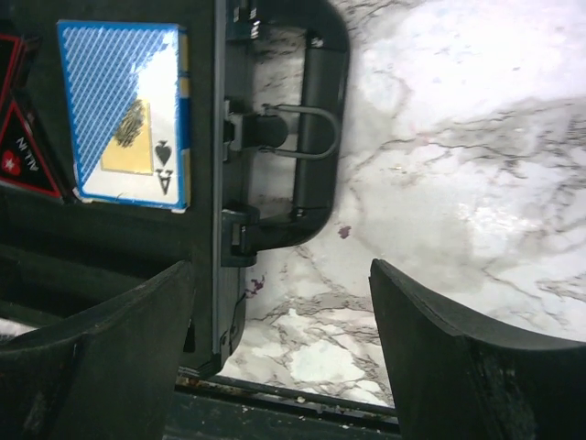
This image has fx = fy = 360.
Question: What's the forward offset of the handle from the fingertips along the tool axis in millimeters? Roughly is fine.
Answer: 113

Question: Must the end effector translate rightward to align with the handle?
Answer: yes

